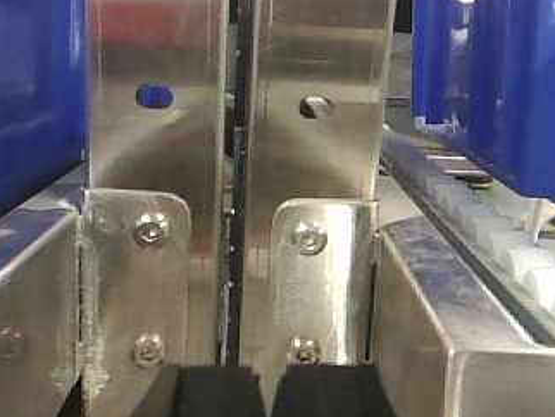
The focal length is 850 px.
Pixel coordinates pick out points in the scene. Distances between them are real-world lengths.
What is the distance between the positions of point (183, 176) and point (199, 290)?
4.4cm

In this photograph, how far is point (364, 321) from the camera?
0.318 meters

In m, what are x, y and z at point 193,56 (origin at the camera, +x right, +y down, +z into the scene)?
(-0.028, -0.052, 0.285)

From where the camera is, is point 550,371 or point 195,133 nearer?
point 550,371

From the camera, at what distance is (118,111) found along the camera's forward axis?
0.293 m

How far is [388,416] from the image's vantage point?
0.098 metres

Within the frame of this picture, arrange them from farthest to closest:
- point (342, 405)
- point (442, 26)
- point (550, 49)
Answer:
point (442, 26) > point (550, 49) > point (342, 405)

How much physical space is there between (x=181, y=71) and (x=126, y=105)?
0.077 feet

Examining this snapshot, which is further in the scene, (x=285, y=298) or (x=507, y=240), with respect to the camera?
(x=507, y=240)

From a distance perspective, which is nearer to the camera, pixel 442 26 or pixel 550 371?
pixel 550 371

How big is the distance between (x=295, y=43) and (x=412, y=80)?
655 mm

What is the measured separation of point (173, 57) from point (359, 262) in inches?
3.93

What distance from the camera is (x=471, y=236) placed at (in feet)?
2.075

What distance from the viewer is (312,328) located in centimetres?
31.4

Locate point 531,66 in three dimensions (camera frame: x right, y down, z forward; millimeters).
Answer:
(162, -91, 547)

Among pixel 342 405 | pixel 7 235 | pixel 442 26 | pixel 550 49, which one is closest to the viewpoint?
pixel 342 405

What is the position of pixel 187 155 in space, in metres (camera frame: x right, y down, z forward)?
(-0.032, -0.018, 0.297)

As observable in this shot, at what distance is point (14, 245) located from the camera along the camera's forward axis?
253 millimetres

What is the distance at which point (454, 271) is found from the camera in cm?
26.5

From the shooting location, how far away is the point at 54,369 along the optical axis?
11.30 inches

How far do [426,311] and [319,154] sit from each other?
0.090 meters

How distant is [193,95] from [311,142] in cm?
4.5

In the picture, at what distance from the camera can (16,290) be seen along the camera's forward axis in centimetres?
24.0
